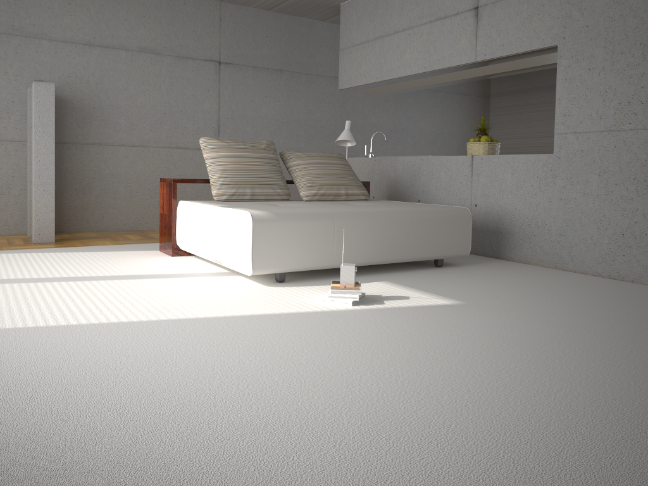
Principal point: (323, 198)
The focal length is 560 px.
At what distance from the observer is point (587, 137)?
466 cm

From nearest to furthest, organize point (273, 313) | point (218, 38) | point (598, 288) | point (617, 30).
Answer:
1. point (273, 313)
2. point (598, 288)
3. point (617, 30)
4. point (218, 38)

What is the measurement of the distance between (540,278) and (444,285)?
914mm

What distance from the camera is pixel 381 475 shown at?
1.48 metres

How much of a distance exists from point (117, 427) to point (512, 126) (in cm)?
973

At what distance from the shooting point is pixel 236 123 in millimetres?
7974

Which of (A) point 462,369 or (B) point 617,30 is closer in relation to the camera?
(A) point 462,369

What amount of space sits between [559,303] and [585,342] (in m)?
0.86

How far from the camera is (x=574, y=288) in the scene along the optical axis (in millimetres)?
4066

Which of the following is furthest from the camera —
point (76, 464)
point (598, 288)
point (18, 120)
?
point (18, 120)

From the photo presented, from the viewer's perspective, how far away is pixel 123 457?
154 cm

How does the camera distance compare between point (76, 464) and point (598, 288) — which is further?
point (598, 288)

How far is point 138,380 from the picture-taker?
2108 mm

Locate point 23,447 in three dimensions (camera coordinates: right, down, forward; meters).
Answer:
(-0.85, 0.71, 1.59)

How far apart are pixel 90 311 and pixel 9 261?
80.6 inches

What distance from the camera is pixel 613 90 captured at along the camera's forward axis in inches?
176

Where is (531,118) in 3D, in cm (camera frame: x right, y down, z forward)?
(369, -143, 995)

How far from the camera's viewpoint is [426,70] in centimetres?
630

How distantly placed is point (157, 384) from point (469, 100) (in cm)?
935

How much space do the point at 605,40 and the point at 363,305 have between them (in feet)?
9.92

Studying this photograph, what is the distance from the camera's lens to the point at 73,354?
2.38 meters

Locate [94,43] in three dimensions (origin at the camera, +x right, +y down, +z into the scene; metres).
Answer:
(-2.83, -1.91, 6.91)

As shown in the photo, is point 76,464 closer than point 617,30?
Yes
